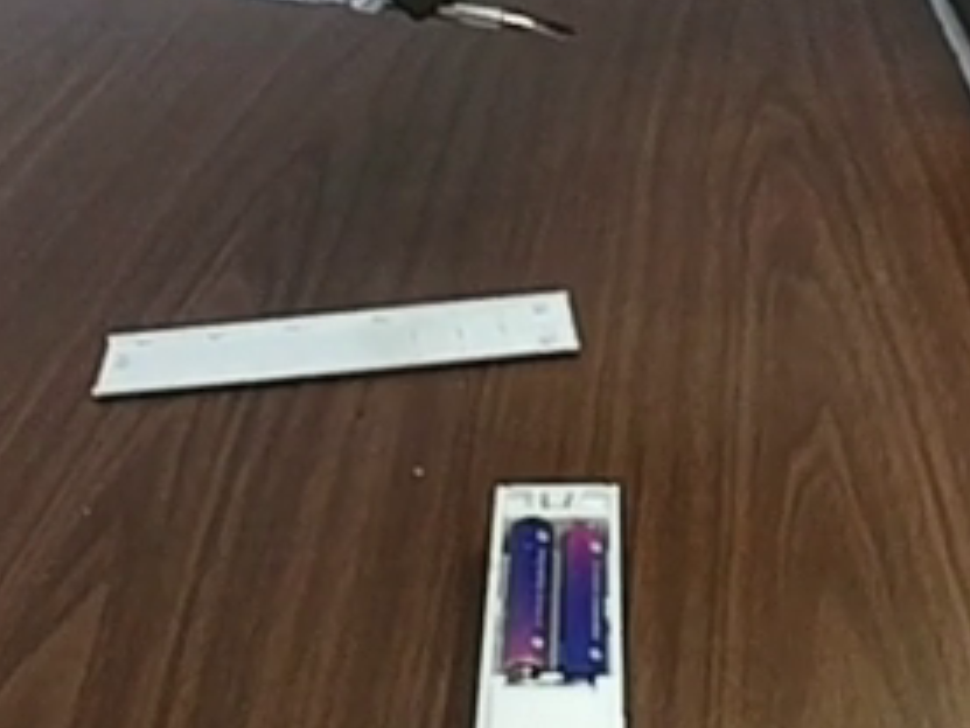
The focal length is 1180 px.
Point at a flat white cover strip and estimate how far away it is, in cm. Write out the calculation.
Position in the image: (337, 344)
Edges: (100, 367), (574, 321)
Apparent span = √((574 - 100)² + (367 - 321)²) = 476 px
Actual span ≈ 15.2 cm
Depth = focal length · actual span / apparent span = 1180 · 15.2 / 476 = 37.7 cm
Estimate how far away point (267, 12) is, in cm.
60.5
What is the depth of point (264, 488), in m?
0.305
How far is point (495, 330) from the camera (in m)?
0.362
